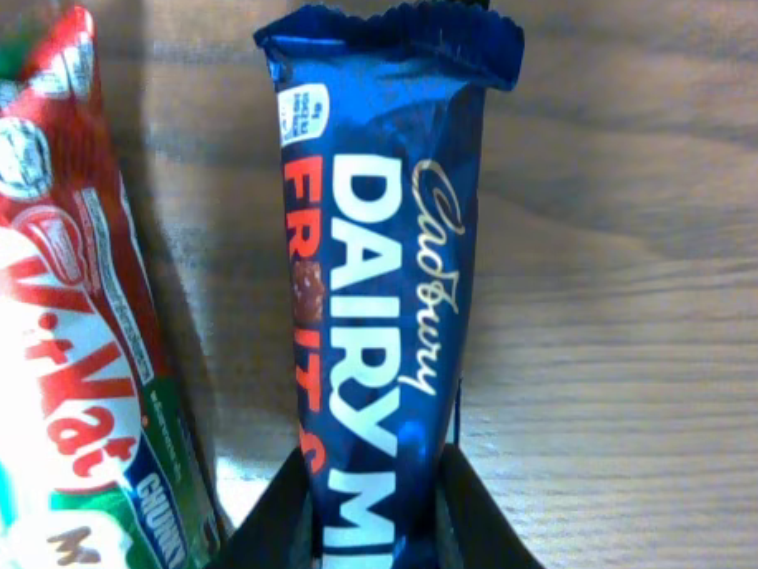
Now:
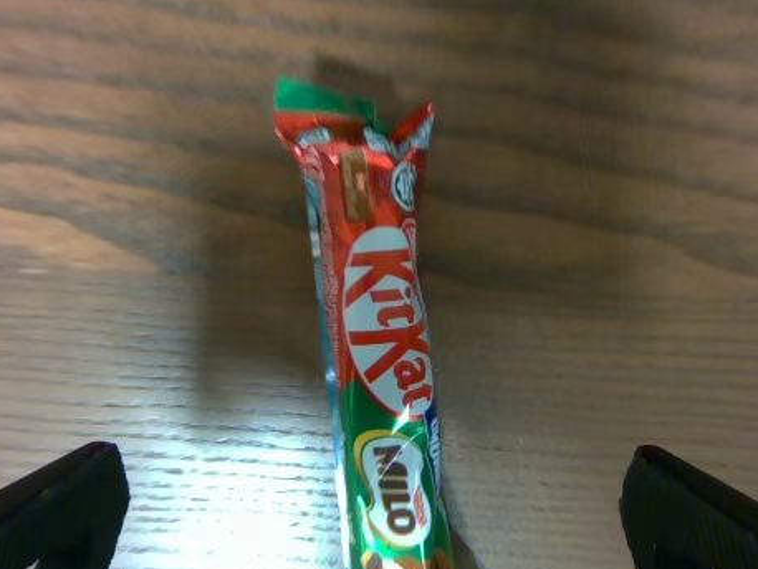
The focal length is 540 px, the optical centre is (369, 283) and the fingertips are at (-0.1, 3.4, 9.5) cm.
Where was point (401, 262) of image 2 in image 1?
[24, 278]
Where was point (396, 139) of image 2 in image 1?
[19, 79]
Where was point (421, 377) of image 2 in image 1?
[104, 432]
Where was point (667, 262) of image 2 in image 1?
[508, 224]
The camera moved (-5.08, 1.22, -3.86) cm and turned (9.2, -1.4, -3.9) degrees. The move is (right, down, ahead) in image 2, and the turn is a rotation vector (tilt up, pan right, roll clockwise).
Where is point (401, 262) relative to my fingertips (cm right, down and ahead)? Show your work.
Same point in image 1: (24, 278)
Lens distortion: small
Without the rotation = (24, 278) rotated by (-9.2, 1.4, 3.9) degrees = (38, 342)
Disparity in x = 38 - 401 = -363 px
Pixels from centre = 38 - 369 = -331 px
Depth = (focal length * move right - pixels from centre * move ahead) / disparity = (540 * (-5.08) - (-331) * (-3.86)) / (-363) = (-2743.2 - 1277.66) / (-363) = -4020.86 / (-363) = 11.1 cm
Right of the camera = (x - centre x) * depth / focal length = (401 - 369) * 11.1 / 540 = 0.7 cm
Down from the camera = (y - centre y) * depth / focal length = (262 - 283) * 11.1 / 540 = -0.4 cm
From the fingertips = (right, down, depth) - fingertips = (0.7, -0.4, 11.1) - (-0.1, 3.4, 9.5) = (0.8, -3.8, 1.6) cm
Between the fingers? no
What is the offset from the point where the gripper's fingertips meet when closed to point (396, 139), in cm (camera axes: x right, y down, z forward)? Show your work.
Same point in image 1: (19, 79)
Lens distortion: small
Without the rotation = (19, 79) rotated by (-9.2, 1.4, 3.9) degrees = (64, 154)
Disparity in x = 64 - 396 = -332 px
Pixels from centre = 64 - 369 = -305 px
Depth = (focal length * move right - pixels from centre * move ahead) / disparity = (540 * (-5.08) - (-305) * (-3.86)) / (-332) = (-2743.2 - 1177.3) / (-332) = -3920.5 / (-332) = 11.8 cm
Right of the camera = (x - centre x) * depth / focal length = (396 - 369) * 11.8 / 540 = 0.6 cm
Down from the camera = (y - centre y) * depth / focal length = (139 - 283) * 11.8 / 540 = -3.1 cm
From the fingertips = (right, down, depth) - fingertips = (0.6, -3.1, 11.8) - (-0.1, 3.4, 9.5) = (0.7, -6.5, 2.3) cm
Between the fingers? no
